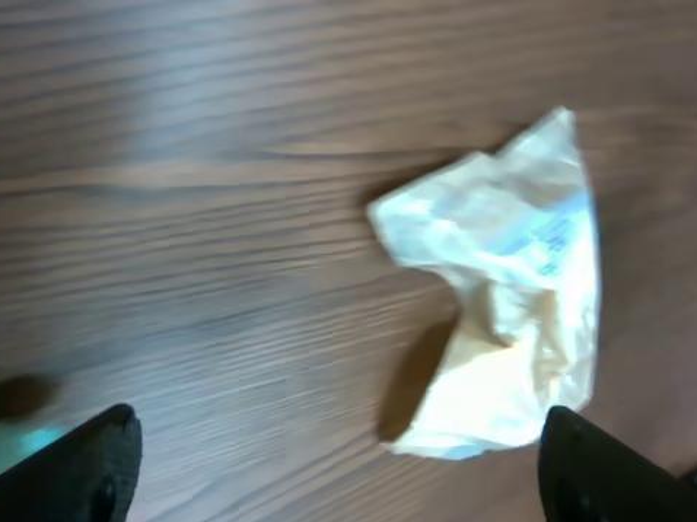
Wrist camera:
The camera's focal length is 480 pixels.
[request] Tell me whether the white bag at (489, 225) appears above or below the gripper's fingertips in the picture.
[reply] above
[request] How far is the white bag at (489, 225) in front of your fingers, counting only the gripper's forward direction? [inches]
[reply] approx. 5.4 inches
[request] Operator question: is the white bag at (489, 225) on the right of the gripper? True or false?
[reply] true
